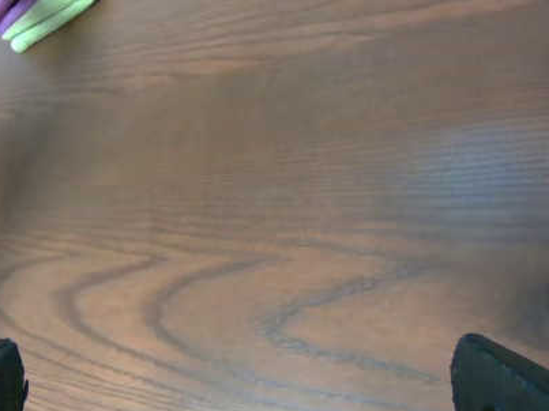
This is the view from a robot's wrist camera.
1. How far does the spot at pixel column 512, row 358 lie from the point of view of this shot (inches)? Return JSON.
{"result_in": 3.3}
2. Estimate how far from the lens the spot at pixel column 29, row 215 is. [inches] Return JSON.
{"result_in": 16.9}
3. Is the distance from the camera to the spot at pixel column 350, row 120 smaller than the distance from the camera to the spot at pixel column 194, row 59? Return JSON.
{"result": true}
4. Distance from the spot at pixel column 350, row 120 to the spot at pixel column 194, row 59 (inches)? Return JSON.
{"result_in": 7.3}
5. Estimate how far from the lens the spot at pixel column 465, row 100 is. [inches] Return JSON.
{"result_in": 11.7}
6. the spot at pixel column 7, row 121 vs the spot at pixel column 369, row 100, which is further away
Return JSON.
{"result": "spot at pixel column 7, row 121"}
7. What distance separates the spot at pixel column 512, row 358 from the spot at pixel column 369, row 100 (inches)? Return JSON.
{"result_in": 10.4}
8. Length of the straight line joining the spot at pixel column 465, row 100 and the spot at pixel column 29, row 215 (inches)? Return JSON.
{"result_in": 15.9}
